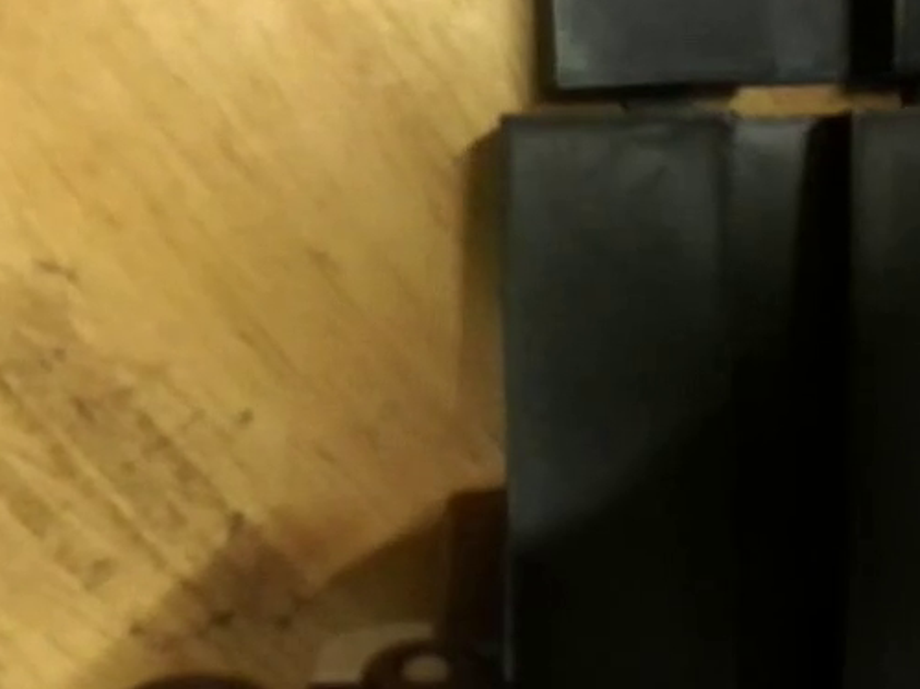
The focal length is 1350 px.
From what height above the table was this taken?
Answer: 16.1 centimetres
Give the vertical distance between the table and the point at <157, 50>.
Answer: 0.0 centimetres
